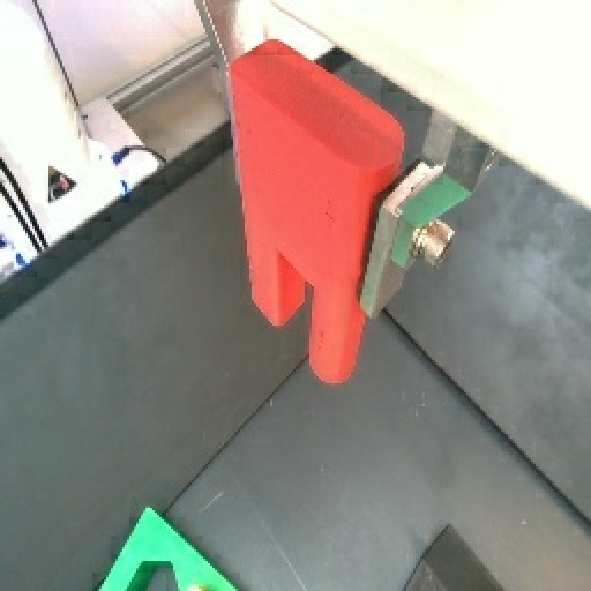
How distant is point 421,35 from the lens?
0.230 ft

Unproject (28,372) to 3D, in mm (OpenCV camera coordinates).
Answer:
(-226, 49, 311)

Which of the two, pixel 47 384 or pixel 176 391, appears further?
pixel 176 391

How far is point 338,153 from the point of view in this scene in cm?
11.1

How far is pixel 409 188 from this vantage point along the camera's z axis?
0.353 feet

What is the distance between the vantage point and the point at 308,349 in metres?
0.459

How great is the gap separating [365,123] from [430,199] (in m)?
0.030

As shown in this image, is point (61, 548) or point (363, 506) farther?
point (363, 506)

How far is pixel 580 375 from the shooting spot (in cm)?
37.8

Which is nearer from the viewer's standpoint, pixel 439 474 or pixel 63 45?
pixel 439 474

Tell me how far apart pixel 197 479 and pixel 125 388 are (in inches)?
4.49

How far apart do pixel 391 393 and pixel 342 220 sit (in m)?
0.358

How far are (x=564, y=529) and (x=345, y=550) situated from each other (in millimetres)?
235

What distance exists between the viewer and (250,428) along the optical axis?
1.399 feet

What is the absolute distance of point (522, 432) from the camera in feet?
1.328

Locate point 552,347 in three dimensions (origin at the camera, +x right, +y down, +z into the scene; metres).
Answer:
(0.288, 0.041, 0.390)

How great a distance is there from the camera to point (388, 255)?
118 mm

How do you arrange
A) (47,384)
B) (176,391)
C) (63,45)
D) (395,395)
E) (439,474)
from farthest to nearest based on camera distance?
(63,45) → (395,395) → (439,474) → (176,391) → (47,384)

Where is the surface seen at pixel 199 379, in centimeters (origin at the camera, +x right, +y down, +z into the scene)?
(-9.6, 6.6, 39.0)

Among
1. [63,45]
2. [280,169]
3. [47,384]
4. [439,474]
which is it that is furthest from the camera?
[63,45]

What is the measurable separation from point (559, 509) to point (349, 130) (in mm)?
442

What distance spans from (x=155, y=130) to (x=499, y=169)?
0.724 metres

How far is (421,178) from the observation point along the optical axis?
0.349 ft
